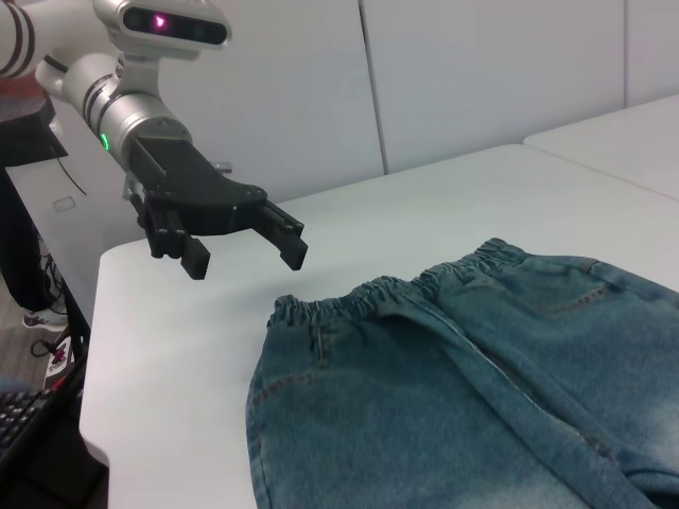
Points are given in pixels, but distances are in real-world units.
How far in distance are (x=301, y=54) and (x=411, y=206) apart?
0.245m

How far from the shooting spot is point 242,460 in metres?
0.431

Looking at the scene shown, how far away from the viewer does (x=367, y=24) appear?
2.747 ft

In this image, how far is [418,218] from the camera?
0.747 m

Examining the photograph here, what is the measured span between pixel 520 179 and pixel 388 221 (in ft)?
0.593

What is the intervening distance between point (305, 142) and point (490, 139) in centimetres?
27.8

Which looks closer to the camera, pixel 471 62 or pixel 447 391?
pixel 447 391

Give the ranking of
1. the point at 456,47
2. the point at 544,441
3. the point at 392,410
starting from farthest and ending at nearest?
the point at 456,47 → the point at 392,410 → the point at 544,441

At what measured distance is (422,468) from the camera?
15.58 inches

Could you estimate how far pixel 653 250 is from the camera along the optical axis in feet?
1.894

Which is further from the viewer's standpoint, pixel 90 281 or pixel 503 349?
pixel 90 281

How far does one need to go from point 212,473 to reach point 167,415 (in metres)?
0.086

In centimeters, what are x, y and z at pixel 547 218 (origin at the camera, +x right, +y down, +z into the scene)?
(21.3, -3.9, 68.1)

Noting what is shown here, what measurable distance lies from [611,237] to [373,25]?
420 millimetres

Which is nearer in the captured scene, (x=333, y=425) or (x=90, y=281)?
(x=333, y=425)

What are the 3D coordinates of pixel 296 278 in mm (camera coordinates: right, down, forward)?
(-51, 23, 661)

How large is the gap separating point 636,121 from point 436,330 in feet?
1.946

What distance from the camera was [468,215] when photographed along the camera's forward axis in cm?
72.9

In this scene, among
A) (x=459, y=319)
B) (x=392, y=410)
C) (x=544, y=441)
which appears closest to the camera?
(x=544, y=441)

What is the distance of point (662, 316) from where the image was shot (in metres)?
0.482

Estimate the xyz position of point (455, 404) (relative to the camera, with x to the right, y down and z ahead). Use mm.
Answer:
(75, 102, 441)

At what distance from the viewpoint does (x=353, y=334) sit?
1.764 feet

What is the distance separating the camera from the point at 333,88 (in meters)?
0.858
